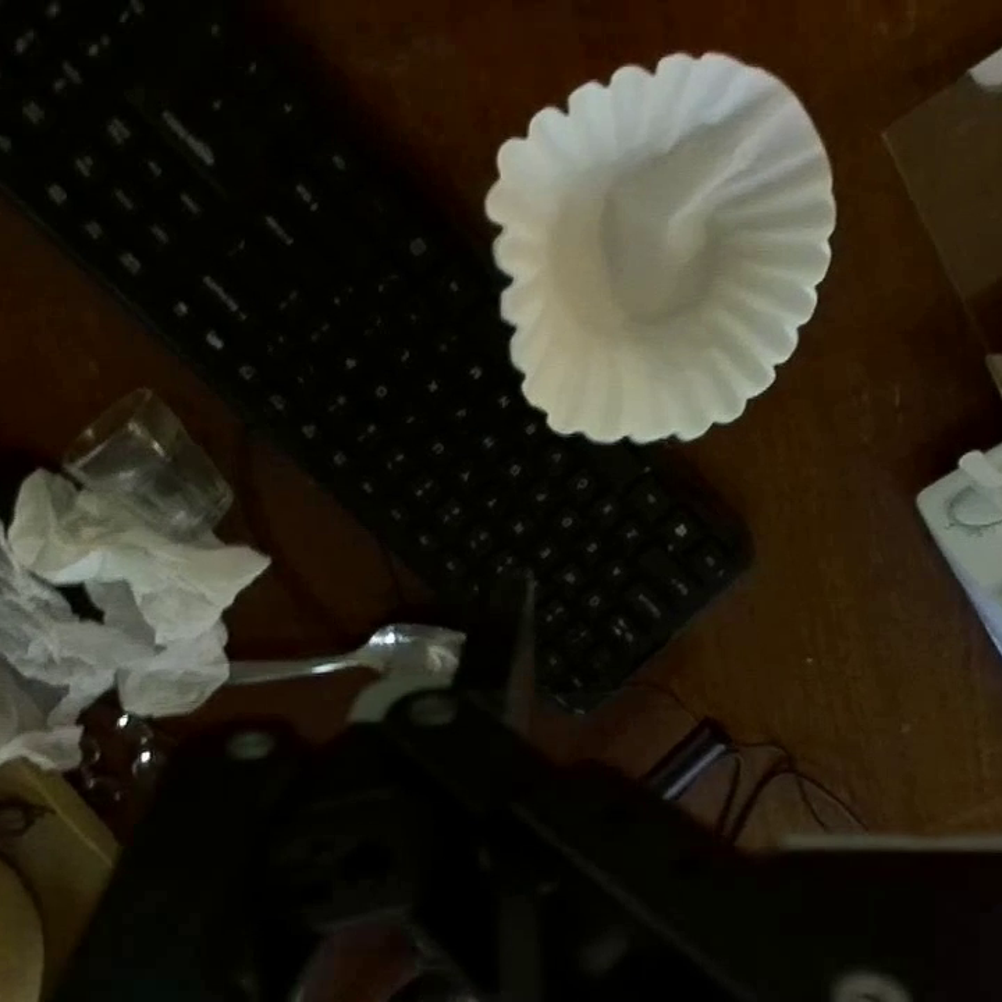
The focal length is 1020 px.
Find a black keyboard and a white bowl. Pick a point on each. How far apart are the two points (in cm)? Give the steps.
Black keyboard: at (152, 130), depth ≈ 43.0 cm
White bowl: at (660, 203), depth ≈ 47.3 cm
Offset in the image plane ≈ 21.7 cm
Depth offset = 47.3 − 43.0 = 4.3 cm
Distance = √(offset in the image plane² + depth offset²) = √(21.7² + 4.3²) = 22.1 cm
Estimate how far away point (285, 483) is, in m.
0.513
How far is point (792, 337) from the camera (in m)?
0.457
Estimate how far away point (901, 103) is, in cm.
46.4
